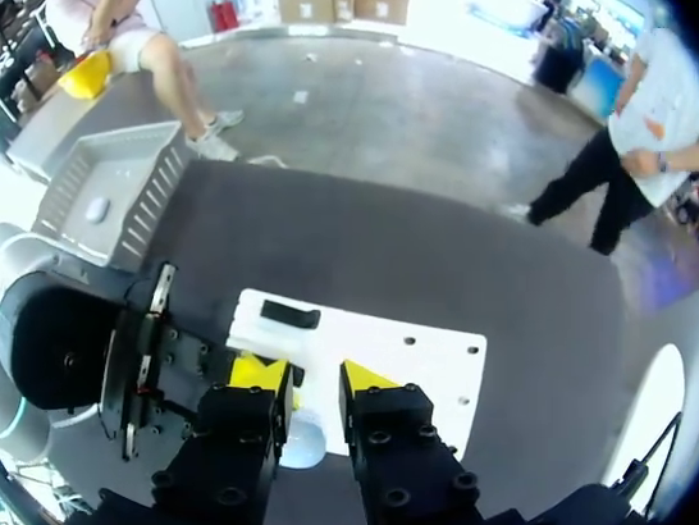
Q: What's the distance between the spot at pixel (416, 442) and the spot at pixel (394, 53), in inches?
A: 99.1 in.
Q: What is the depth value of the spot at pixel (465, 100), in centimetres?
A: 153.6 cm.
